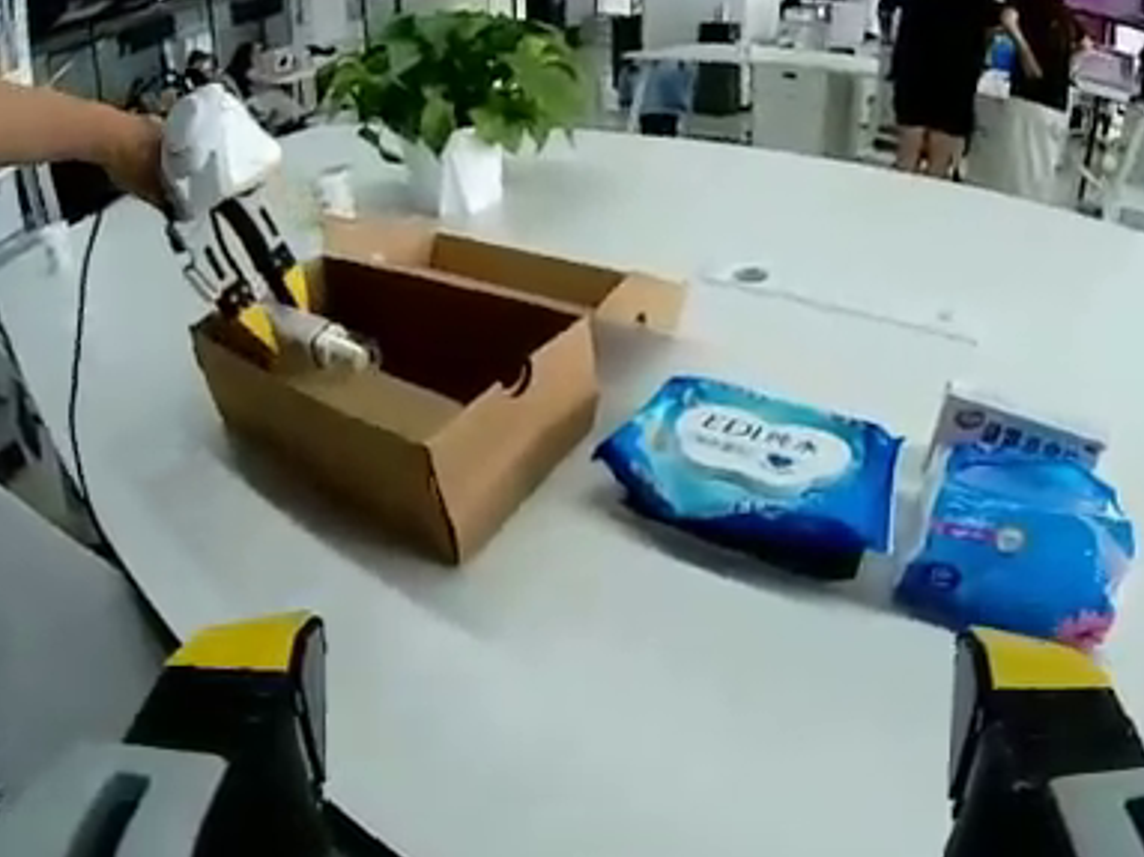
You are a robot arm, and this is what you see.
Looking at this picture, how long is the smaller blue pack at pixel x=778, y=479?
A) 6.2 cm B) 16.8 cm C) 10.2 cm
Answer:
B
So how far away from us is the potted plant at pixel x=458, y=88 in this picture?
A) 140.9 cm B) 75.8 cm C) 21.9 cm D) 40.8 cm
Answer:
B
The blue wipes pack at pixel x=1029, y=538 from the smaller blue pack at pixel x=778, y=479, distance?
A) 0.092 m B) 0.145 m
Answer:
B
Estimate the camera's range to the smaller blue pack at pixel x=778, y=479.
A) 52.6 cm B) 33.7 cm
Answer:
B
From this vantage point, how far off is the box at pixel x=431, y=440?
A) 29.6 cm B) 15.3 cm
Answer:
A
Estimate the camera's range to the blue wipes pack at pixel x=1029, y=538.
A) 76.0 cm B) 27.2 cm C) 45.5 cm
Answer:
B
